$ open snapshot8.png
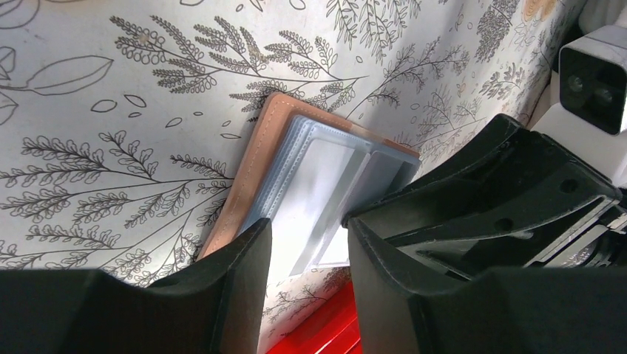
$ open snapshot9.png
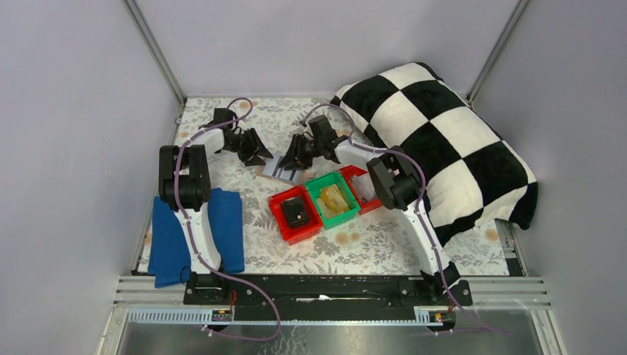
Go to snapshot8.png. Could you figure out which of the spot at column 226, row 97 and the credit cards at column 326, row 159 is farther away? credit cards at column 326, row 159
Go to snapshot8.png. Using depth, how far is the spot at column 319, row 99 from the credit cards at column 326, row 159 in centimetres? 2.9
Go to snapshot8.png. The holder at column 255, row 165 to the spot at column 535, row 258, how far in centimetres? 15.0
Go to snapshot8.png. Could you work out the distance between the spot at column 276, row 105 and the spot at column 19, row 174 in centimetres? 8.5
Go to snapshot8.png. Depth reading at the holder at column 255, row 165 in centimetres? 13.8
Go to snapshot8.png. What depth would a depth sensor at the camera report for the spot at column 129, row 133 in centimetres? 10.2
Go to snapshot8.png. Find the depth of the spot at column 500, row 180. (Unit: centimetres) 19.4
